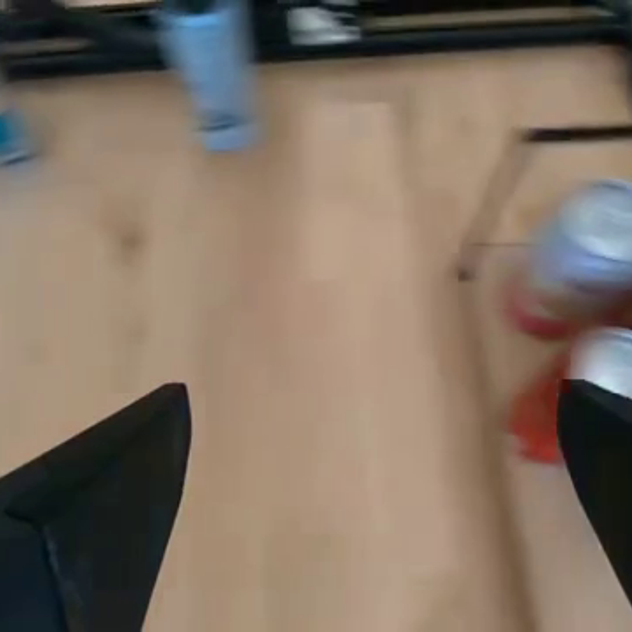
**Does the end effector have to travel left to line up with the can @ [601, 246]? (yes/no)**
No.

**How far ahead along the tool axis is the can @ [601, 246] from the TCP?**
The can @ [601, 246] is 212 mm ahead.

